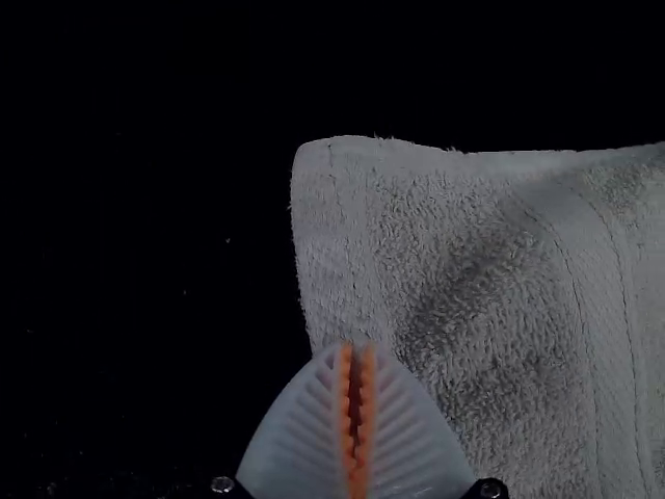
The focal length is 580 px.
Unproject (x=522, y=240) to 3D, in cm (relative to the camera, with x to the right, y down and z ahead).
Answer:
(4.5, -0.5, 15.6)

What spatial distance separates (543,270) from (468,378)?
3.7cm

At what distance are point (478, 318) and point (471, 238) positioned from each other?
23 millimetres

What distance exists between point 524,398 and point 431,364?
0.091 feet

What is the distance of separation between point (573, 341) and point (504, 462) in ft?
0.126

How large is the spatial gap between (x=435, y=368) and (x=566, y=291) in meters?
0.044

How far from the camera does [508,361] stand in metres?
0.145

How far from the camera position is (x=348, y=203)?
154 millimetres

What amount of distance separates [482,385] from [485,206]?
5.1 centimetres

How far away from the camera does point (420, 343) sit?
0.143 meters

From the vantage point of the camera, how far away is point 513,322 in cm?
14.8

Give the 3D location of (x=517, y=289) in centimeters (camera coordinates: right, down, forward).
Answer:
(4.2, 0.8, 15.0)

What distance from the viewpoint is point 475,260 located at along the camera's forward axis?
153 millimetres

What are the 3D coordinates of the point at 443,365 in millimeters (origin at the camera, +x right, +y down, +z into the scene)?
(20, 27, 141)

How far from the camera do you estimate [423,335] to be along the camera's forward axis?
144 mm

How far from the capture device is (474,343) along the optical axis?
145 millimetres

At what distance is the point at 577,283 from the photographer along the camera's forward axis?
15.2cm

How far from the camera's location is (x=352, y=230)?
152mm
